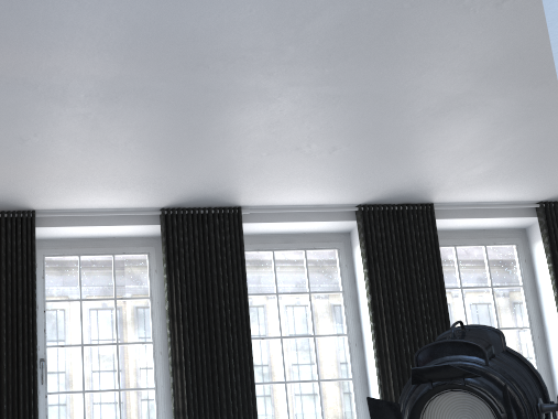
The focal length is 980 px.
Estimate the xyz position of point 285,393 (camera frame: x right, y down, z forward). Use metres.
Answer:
(0.04, 1.40, 7.53)

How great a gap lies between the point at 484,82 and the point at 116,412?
363cm

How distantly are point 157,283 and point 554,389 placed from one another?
10.8 ft

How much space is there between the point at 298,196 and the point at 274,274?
79 cm

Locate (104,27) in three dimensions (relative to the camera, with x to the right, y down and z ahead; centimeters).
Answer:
(-80, -84, 442)

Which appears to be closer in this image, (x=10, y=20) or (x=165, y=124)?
(x=10, y=20)

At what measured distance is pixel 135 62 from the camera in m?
4.81

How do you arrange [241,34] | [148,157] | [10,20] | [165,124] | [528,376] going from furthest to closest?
[148,157] > [165,124] > [241,34] > [10,20] > [528,376]

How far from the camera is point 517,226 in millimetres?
8364

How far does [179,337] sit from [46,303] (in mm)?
1099

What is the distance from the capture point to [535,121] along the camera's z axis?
20.5ft

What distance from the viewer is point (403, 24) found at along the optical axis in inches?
186

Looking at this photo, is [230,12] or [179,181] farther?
[179,181]

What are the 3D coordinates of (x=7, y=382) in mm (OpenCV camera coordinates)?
(-1894, 1204, 6680)

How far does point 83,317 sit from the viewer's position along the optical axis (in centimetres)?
734

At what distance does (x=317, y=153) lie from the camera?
642cm

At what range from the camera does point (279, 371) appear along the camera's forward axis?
7.60 meters

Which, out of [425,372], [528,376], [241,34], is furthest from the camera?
[241,34]

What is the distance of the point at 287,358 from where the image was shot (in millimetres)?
7643

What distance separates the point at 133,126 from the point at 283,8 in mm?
1541

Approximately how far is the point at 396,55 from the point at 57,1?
1.81 m

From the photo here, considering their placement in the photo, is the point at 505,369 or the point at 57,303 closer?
the point at 505,369

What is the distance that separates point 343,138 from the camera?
619 centimetres
